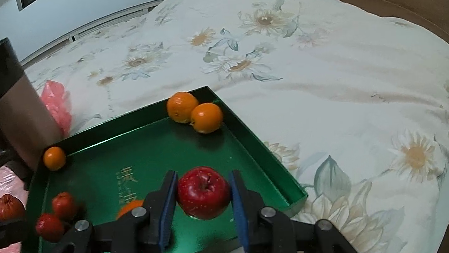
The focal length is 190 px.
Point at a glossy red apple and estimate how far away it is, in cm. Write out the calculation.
Position in the image: (203, 192)
Edges: (183, 174), (222, 213)
Size in the image = √((222 − 183)² + (213 − 174)²) = 55 px
Physical size ≈ 3.0 cm
Distance = focal length × physical size / size in the image = 190 × 3.0 / 55 = 10.4 cm
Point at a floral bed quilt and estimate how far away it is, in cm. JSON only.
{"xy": [318, 72], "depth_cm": 29.7}
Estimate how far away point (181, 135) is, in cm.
26.1
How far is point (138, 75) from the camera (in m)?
0.418
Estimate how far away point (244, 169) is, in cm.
20.4
